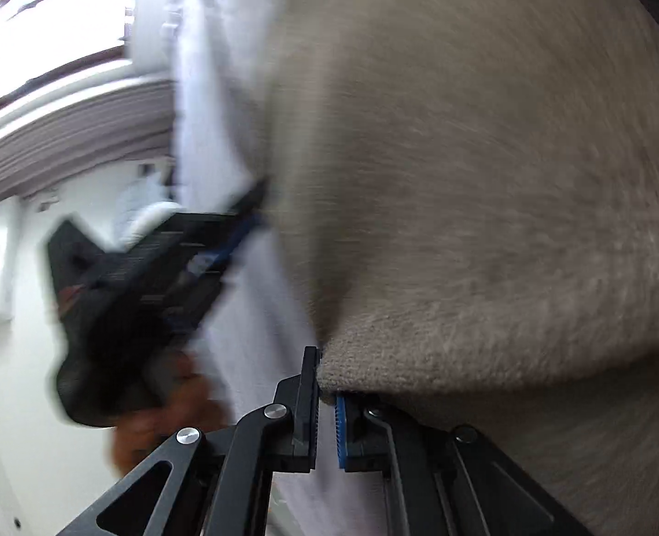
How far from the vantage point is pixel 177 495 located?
0.039m

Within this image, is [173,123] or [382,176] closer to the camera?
[382,176]

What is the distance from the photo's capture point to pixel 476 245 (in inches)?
2.79

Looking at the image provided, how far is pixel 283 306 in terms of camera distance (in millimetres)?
181

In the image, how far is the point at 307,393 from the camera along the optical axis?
0.092 metres

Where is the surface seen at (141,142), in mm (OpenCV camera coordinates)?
(-1249, -862, 1457)

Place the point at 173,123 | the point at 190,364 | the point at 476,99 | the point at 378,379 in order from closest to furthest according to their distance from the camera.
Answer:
1. the point at 476,99
2. the point at 378,379
3. the point at 190,364
4. the point at 173,123

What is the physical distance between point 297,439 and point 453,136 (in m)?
0.098

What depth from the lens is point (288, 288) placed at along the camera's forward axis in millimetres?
167

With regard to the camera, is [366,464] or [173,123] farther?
[173,123]

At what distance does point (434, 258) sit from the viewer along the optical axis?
3.27 inches

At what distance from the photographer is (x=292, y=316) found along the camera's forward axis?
16.9 centimetres

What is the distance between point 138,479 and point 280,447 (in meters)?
0.041

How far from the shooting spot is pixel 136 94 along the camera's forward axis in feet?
3.583

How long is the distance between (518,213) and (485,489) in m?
0.067

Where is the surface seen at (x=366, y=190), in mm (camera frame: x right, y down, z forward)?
(14, -29, 102)

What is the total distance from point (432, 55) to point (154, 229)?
0.168 metres

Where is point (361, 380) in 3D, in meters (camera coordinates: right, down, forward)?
(0.011, 0.038, 0.091)

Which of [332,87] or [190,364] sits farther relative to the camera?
[190,364]

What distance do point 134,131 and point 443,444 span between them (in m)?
2.025

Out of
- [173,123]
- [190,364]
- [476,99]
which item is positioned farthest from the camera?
[173,123]

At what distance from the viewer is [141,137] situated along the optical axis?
1412mm

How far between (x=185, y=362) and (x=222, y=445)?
0.108 m
